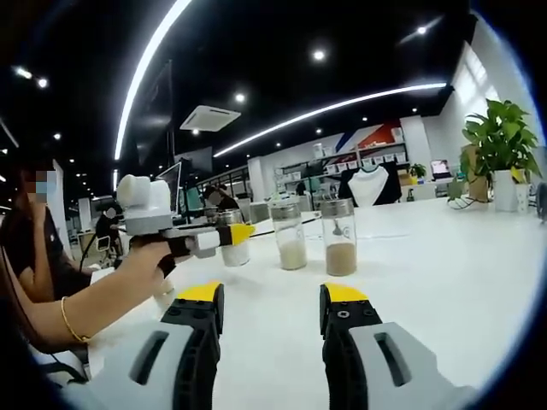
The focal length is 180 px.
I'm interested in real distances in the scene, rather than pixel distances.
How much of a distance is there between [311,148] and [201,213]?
4485 mm

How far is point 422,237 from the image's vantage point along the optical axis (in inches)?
12.15

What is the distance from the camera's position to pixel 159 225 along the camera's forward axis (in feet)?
0.60

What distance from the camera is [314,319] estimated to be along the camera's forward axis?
0.17 meters

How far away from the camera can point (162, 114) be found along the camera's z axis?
2.043 feet

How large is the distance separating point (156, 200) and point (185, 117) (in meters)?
3.71

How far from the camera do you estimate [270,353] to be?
0.419 ft

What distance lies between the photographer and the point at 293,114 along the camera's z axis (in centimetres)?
409.8

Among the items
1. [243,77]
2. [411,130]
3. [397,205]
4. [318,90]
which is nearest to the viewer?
[397,205]

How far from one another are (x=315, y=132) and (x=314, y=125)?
222 millimetres

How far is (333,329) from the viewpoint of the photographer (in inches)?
2.37

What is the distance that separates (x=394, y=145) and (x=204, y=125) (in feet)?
15.29

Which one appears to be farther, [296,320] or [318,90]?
[318,90]

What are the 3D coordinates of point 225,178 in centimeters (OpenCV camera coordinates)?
(-154.0, -89.3, 585.1)

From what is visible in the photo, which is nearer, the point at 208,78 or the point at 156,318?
the point at 156,318

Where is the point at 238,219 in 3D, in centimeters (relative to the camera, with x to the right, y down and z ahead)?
(-5.0, 2.2, 27.5)

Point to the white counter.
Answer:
[444,256]

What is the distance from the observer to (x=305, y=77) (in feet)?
8.52
